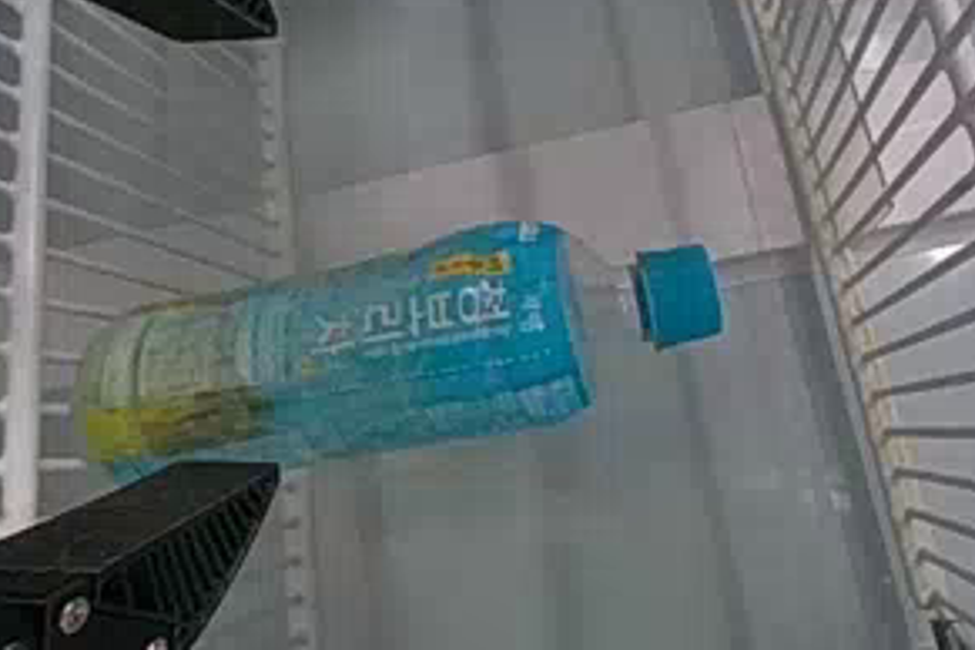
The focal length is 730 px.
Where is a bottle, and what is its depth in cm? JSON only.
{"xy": [437, 346], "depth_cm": 21.4}
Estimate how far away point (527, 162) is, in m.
0.398
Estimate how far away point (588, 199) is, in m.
0.387
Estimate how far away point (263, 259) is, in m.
0.389
